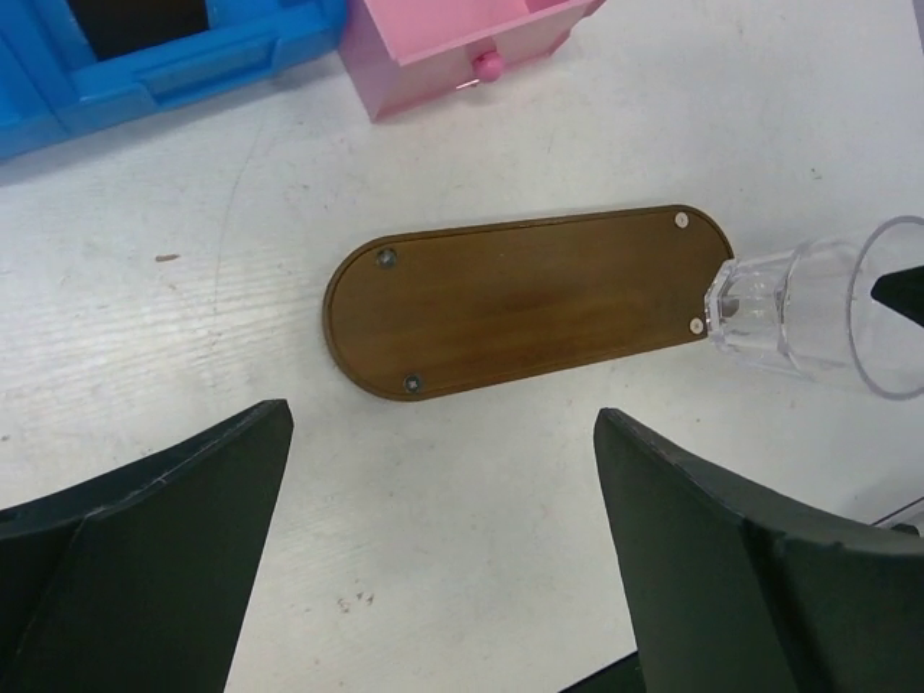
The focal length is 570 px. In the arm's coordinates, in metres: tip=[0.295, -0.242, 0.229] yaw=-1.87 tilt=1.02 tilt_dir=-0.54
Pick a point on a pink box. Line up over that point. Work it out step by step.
Pink box: at (390, 65)
Where the gripper would land: (330, 407)
Offset right in the picture ≈ 0.016 m
Offset up in the picture ≈ 0.184 m
Picture right, in the arm's axes = (cos(yaw), sin(yaw)) = (cos(-1.87), sin(-1.87)) = (-0.295, -0.956)
Picture up, in the arm's axes = (-sin(yaw), cos(yaw)) = (0.956, -0.295)
Move = offset right · picture right + offset up · picture up = 0.016 · (-0.295, -0.956) + 0.184 · (0.956, -0.295) = (0.171, -0.070) m
New position = tip + move = (0.295, -0.242) + (0.171, -0.070) = (0.466, -0.312) m
Distance to move = √(0.171² + (-0.070)²) = 0.185 m
Lined up before the move (within 0.02 m)? 0.185 ≥ 0.02, so no
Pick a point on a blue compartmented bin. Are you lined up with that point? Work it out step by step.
Blue compartmented bin: at (59, 93)
Where the gripper would land: (330, 407)
Offset right in the picture ≈ -0.134 m
Offset up in the picture ≈ 0.142 m
Picture right, in the arm's axes = (cos(yaw), sin(yaw)) = (cos(-1.87), sin(-1.87)) = (-0.295, -0.956)
Picture up, in the arm's axes = (-sin(yaw), cos(yaw)) = (0.956, -0.295)
Move = offset right · picture right + offset up · picture up = -0.134 · (-0.295, -0.956) + 0.142 · (0.956, -0.295) = (0.175, 0.086) m
New position = tip + move = (0.295, -0.242) + (0.175, 0.086) = (0.470, -0.156) m
Distance to move = √(0.175² + 0.086²) = 0.195 m
Lined up (within 0.02 m)? 0.195 ≥ 0.02, so no
